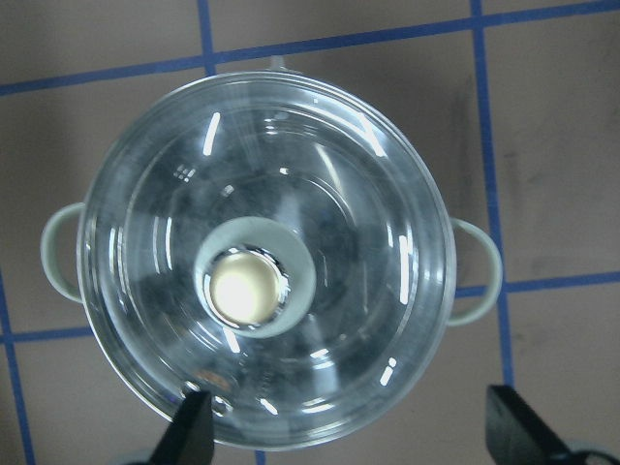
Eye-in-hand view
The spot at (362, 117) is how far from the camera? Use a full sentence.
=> The spot at (362, 117) is at a depth of 30.1 cm.
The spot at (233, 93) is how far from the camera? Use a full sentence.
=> The spot at (233, 93) is at a depth of 30.2 cm.
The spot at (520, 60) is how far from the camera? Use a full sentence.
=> The spot at (520, 60) is at a depth of 40.5 cm.
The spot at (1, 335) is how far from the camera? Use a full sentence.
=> The spot at (1, 335) is at a depth of 45.4 cm.
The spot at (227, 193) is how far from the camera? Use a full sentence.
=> The spot at (227, 193) is at a depth of 34.5 cm.
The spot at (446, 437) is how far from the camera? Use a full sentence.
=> The spot at (446, 437) is at a depth of 44.2 cm.
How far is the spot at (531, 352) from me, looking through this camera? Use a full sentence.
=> Along the camera's viewing axis, the spot at (531, 352) is 43.1 cm out.
